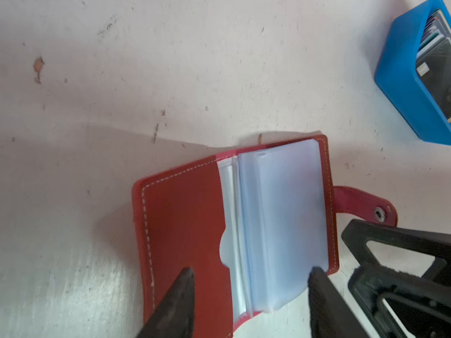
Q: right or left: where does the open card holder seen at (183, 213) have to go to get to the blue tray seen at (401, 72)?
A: right
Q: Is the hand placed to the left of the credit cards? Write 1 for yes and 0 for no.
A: 1
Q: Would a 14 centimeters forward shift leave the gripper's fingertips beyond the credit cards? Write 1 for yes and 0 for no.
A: 0
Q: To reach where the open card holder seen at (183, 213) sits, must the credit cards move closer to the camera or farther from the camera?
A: closer
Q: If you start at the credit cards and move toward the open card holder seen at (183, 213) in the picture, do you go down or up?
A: down
